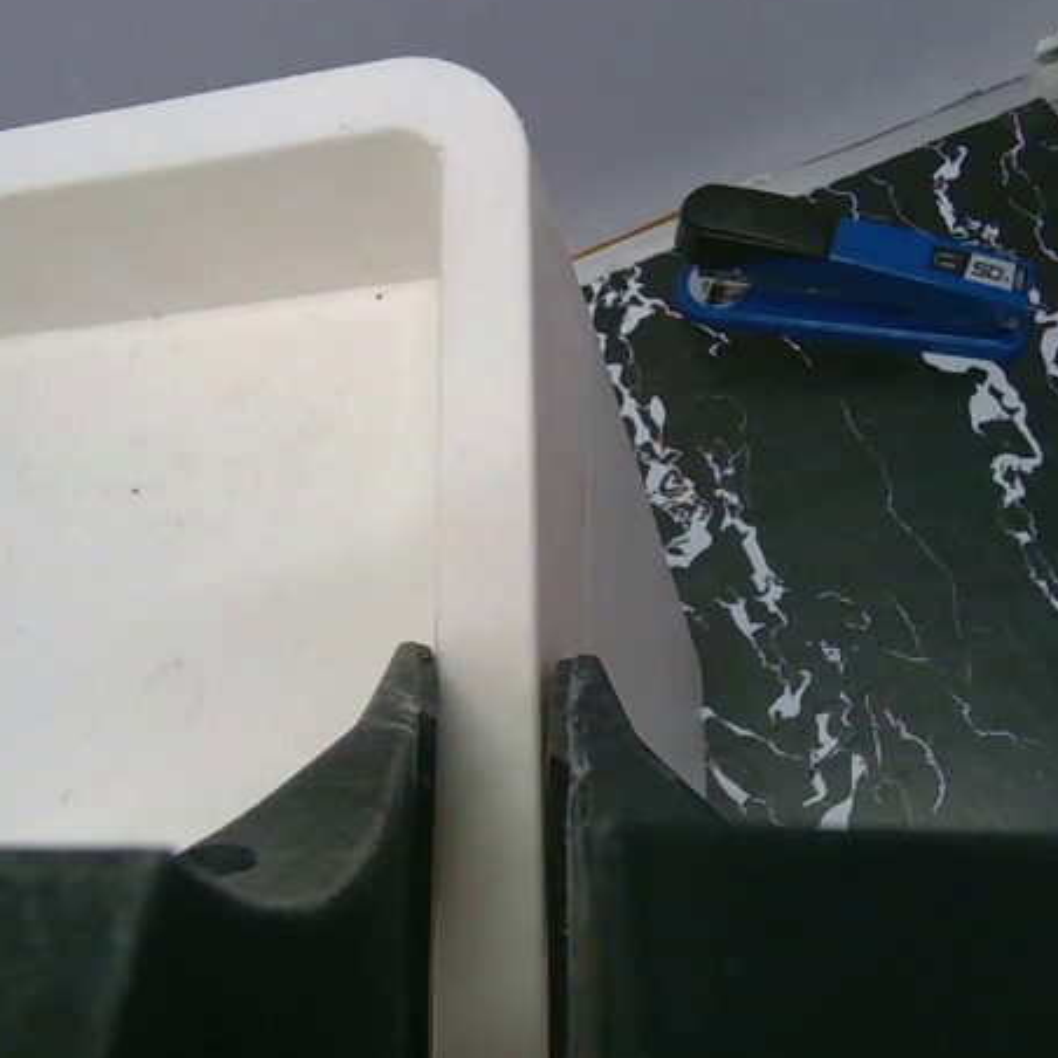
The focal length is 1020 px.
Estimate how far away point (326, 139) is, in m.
0.164
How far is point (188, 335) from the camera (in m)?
0.199
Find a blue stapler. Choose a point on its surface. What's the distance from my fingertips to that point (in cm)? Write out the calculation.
Where the fingertips would meet: pixel (507, 676), depth ≈ 14.9 cm
Blue stapler: pixel (811, 275), depth ≈ 43.4 cm
Forward = object depth − fingertip depth = 43.4 − 14.9 = 28.5 cm
Right of the fingertips ≈ 11.5 cm
Down from the fingertips ≈ -13.8 cm
Total distance = √(forward² + right² + down²) = √(28.5² + 11.5² + (-13.8)²) = 33.7 cm
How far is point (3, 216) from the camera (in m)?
0.180
